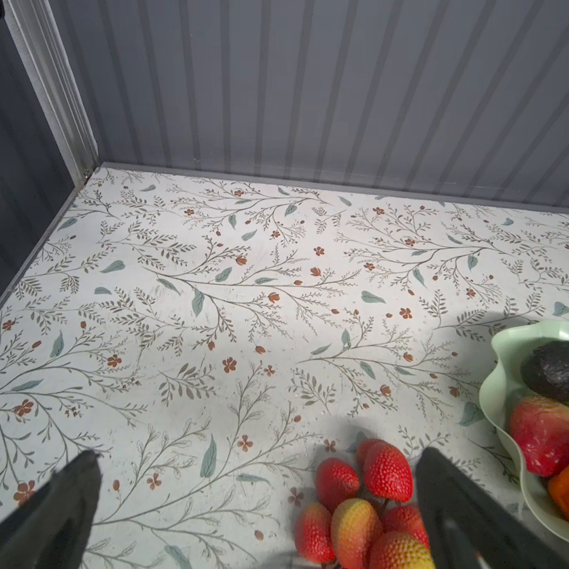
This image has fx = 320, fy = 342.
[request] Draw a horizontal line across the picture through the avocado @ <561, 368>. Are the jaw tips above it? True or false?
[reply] False.
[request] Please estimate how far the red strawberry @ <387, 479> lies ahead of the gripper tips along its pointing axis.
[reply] Roughly 9.2 centimeters ahead of the tips.
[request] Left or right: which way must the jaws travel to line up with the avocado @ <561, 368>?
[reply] Right, I think.
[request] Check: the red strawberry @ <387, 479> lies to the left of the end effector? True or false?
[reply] False.
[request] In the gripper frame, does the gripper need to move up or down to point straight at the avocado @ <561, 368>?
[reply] In gripper coordinates, the vertical direction toward the avocado @ <561, 368> is down.
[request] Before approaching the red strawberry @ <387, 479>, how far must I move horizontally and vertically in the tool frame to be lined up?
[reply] It's 10.1 centimeters to the right and 14.4 centimeters down.
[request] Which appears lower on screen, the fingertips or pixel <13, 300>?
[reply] The fingertips are lower in the photo.
